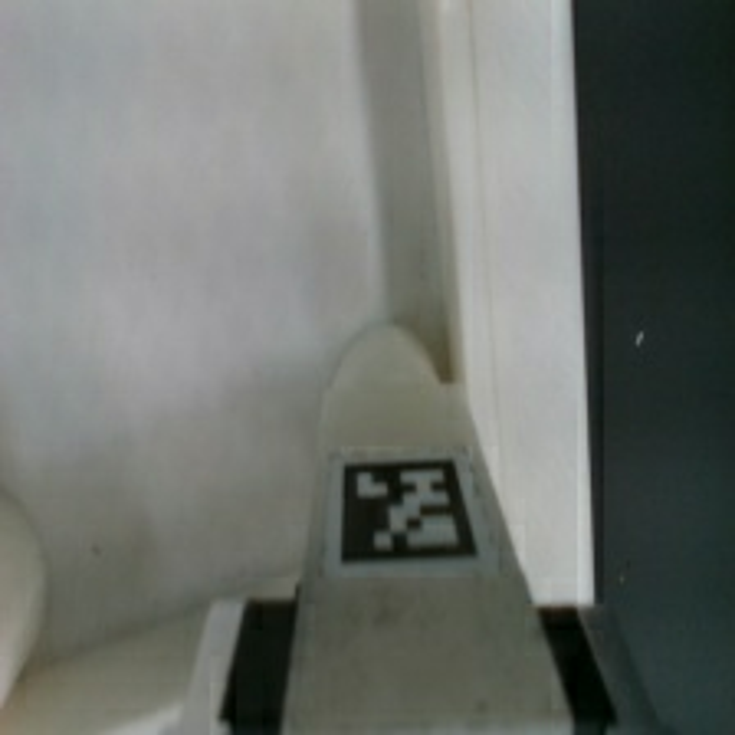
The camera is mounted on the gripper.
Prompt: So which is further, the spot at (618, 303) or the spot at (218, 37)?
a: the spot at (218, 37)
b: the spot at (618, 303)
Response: b: the spot at (618, 303)

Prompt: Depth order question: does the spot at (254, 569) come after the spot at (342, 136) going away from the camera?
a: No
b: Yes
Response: b: Yes

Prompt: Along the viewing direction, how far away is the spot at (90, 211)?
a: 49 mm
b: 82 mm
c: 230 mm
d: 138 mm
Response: d: 138 mm

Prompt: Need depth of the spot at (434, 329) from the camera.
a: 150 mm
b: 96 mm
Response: a: 150 mm

